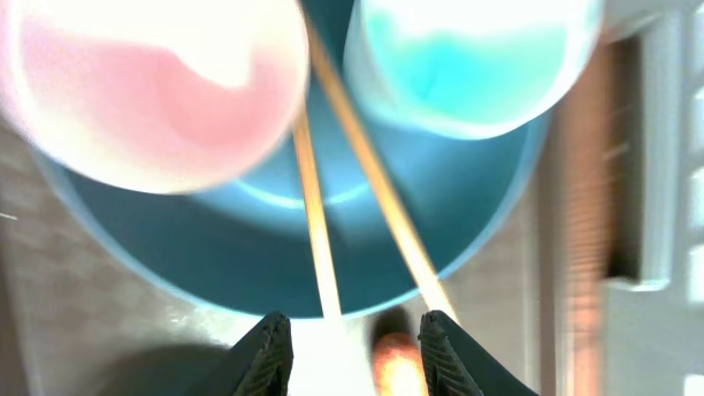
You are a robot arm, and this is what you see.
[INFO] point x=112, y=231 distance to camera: 13.5 centimeters
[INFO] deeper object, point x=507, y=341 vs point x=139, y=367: Point x=507, y=341
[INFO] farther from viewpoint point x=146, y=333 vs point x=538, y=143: Point x=538, y=143
